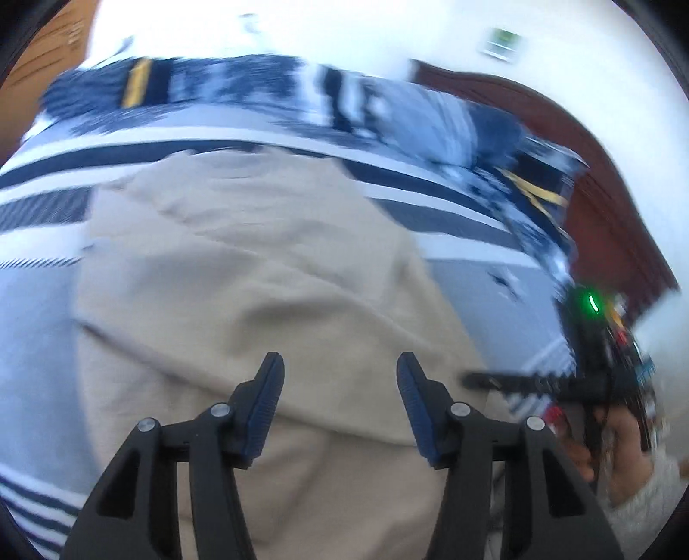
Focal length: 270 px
How far from the camera would you say pixel (383, 374) is? Tell me briefly.
Answer:
Pixel (383, 374) sits about 21.3 cm away.
So how much further back is pixel (152, 204) than pixel (144, 247), then? Tell me briefly.
Answer:
My estimate is 4.0 cm.
Tell me the distance from the camera to pixel (509, 150). Tell me briefly.
Answer:
That's 74.0 cm.
Need to know how much deeper pixel (185, 182) is than pixel (369, 516). Tell me briefly.
Answer:
About 15.7 cm further away.
How long would a straight line from pixel (383, 374) to pixel (144, 247) be? Tell me briefly.
Answer:
Roughly 26.0 cm in a straight line.
